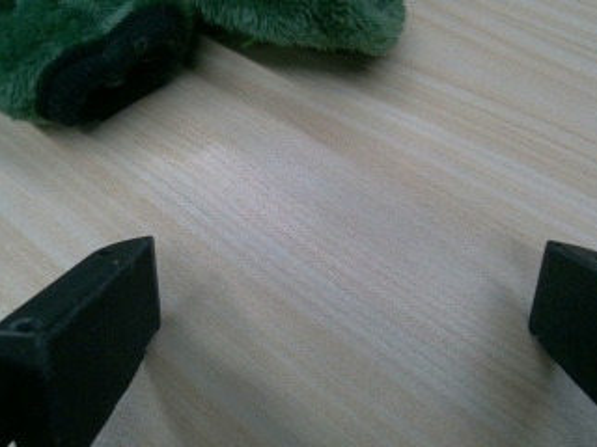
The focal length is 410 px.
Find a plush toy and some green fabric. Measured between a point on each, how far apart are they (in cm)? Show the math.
Plush toy: pixel (58, 60), depth ≈ 10.8 cm
Green fabric: pixel (355, 25), depth ≈ 12.1 cm
Offset across the image ≈ 8.3 cm
Depth offset = 12.1 - 10.8 = 1.3 cm
Total distance = sqrt(offset across the image^2 + depth offset^2) = sqrt(8.3^2 + 1.3^2) = 8.4 cm
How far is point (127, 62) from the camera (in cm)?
11.7
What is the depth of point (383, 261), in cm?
10.7
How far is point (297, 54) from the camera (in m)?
0.14
